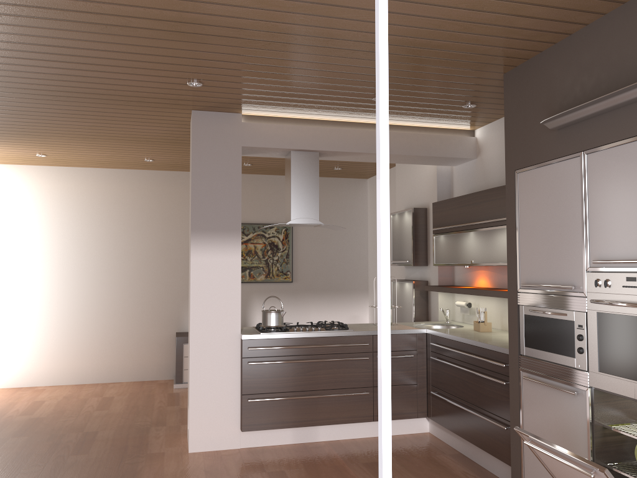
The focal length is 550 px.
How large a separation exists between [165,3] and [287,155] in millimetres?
2294

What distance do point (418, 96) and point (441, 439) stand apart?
278 centimetres

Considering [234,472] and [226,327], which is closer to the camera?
[234,472]

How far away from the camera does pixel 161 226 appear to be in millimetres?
7159

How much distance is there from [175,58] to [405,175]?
11.4ft

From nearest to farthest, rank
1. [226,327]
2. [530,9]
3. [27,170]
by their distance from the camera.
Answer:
[530,9] → [226,327] → [27,170]

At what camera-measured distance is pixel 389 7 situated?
2.68 m

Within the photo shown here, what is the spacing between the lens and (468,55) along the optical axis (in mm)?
3296

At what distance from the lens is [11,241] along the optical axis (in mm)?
6704

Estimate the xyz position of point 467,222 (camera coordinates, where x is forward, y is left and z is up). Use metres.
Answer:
(4.60, -1.24, 0.14)

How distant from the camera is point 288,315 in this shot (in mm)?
7526

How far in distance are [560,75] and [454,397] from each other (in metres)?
2.47

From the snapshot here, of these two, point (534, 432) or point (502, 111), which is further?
point (502, 111)

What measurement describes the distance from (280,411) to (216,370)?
61 centimetres

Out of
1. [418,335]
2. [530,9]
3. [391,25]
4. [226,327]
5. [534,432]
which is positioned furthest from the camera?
[418,335]

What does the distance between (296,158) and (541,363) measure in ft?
8.32

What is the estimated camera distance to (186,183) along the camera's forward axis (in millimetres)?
7268

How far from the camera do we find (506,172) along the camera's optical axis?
3.57m

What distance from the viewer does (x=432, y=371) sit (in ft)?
15.2

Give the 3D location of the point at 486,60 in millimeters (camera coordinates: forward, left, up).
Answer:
(3367, -1023, 1091)

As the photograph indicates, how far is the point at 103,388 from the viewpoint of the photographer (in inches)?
259

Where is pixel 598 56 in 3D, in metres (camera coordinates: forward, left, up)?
(2.81, -1.42, 0.93)
